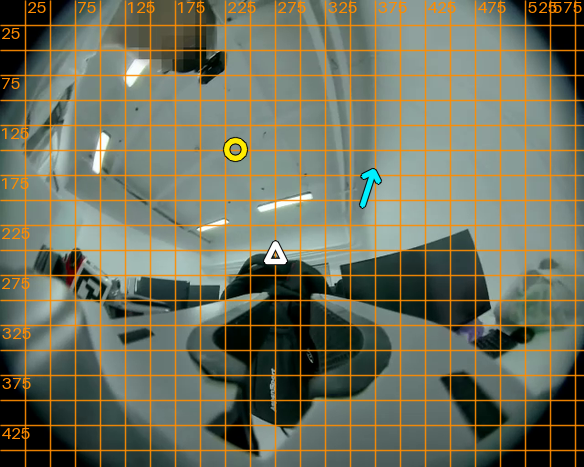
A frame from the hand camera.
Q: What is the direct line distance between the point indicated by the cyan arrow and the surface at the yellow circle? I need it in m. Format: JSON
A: {"value_m": 2.2}
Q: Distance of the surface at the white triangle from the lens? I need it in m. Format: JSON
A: {"value_m": 3.6}
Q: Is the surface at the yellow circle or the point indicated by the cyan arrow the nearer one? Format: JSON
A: {"value": "point indicated by the cyan arrow"}
